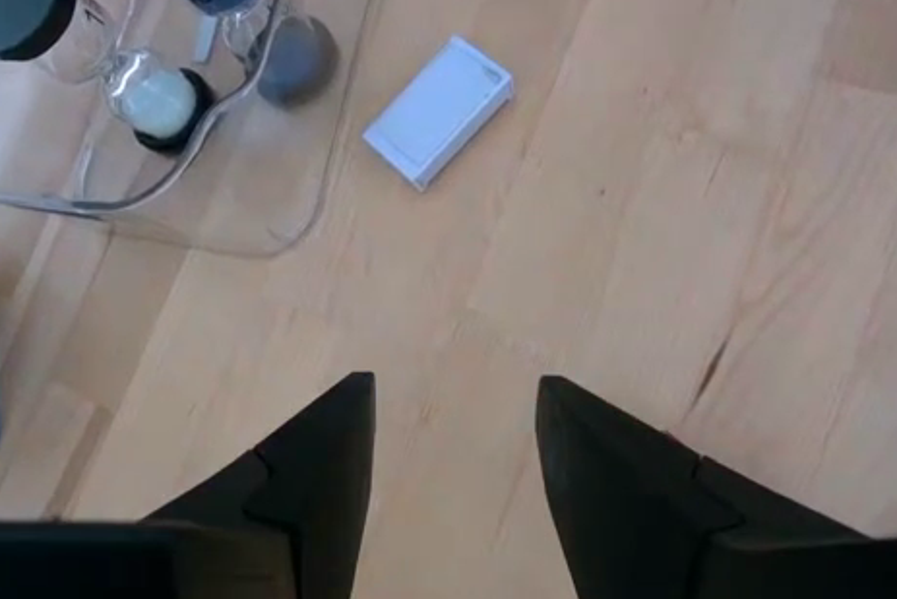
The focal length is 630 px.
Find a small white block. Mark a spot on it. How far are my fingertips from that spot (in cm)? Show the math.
Where the fingertips would meet: at (453, 401), depth: about 11.0 cm
Small white block: at (460, 90), depth: about 27.1 cm
Forward = object depth - fingertip depth = 27.1 - 11.0 = 16.1 cm
Right of the fingertips: about 1.8 cm
Down from the fingertips: about -10.6 cm
Distance = sqrt(forward^2 + right^2 + down^2) = sqrt(16.1^2 + 1.8^2 + (-10.6)^2) = 19.4 cm
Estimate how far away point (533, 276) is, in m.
0.262
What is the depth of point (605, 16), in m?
0.276
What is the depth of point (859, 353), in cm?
22.4
